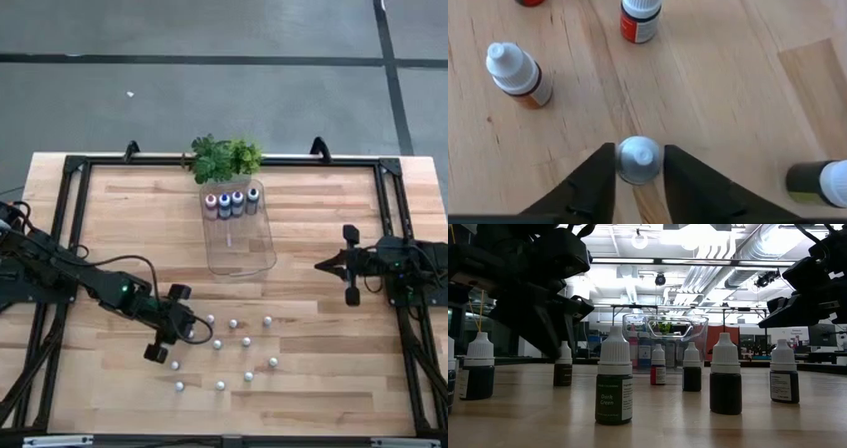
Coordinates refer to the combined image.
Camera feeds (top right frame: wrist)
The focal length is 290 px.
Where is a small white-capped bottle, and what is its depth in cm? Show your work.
Location: (637, 160)
Edges: (639, 136), (639, 185)
Size in pixels = 185 - 136 = 49 px
Actual size: about 1.8 cm
Depth = focal length * actual size / size in pixels = 290 * 1.8 / 49 = 10.7 cm
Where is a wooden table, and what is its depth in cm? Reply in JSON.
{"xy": [733, 70], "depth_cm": 14.7}
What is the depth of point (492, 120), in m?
0.14
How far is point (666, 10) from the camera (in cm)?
15.7
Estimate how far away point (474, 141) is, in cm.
14.0
